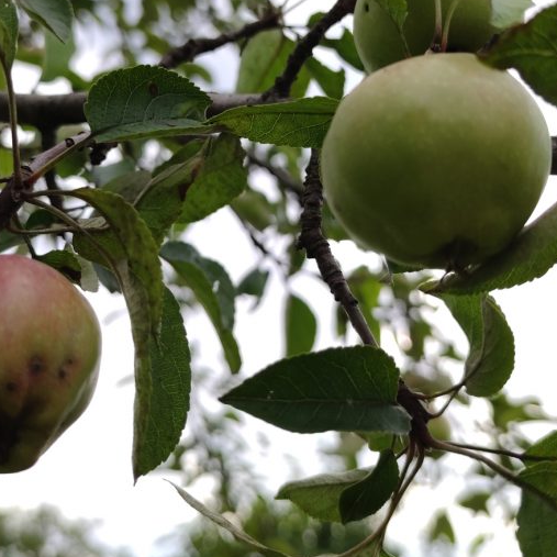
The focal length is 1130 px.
open gripper how much for the tree branch at (324, 252) in cm? 0.8 cm.
